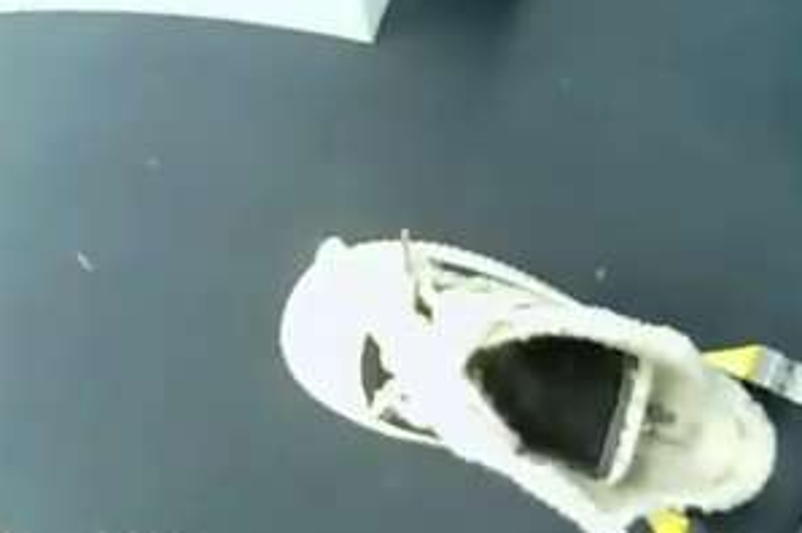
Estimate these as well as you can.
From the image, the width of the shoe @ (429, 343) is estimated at 3.0 inches.
